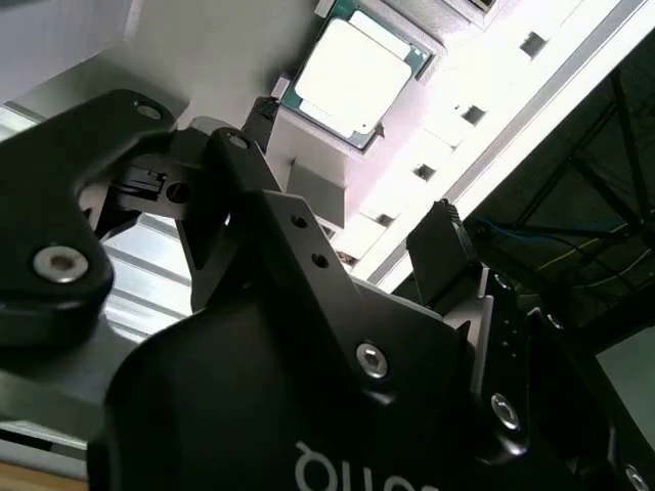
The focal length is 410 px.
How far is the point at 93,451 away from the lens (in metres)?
0.056

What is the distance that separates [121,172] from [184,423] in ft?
0.192

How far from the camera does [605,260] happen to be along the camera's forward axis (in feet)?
4.274

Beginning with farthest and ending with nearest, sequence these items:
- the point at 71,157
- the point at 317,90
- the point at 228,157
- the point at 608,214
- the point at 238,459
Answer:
1. the point at 608,214
2. the point at 317,90
3. the point at 228,157
4. the point at 71,157
5. the point at 238,459

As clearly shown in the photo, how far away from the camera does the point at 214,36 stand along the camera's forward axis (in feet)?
0.602

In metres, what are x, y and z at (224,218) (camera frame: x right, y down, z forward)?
(-0.026, -0.007, 0.107)

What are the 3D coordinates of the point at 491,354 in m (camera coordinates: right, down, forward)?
(0.036, 0.024, 0.088)

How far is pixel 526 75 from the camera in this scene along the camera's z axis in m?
0.197

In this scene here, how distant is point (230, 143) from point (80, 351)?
0.066 m

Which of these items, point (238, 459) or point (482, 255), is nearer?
point (238, 459)

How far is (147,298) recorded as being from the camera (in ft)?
1.003

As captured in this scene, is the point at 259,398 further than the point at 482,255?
No

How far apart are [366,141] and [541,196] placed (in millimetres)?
1113

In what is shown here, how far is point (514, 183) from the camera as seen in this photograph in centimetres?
113.5

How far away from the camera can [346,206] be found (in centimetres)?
24.3

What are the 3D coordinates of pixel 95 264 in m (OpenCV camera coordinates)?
(-0.035, 0.003, 0.061)

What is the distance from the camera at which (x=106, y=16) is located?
0.518ft

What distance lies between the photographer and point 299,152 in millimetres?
220

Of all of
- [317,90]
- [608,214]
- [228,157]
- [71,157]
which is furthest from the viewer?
[608,214]

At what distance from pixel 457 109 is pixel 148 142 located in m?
0.166

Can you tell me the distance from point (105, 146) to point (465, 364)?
3.49 inches

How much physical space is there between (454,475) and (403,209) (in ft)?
0.635

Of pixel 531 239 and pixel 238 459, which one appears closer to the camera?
pixel 238 459
